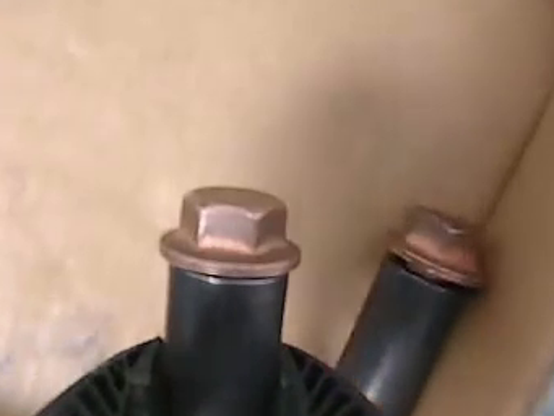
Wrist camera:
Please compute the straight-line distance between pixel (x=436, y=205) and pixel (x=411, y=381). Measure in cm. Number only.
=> 3.9
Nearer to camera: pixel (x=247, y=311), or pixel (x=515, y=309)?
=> pixel (x=247, y=311)
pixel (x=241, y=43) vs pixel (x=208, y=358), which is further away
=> pixel (x=241, y=43)
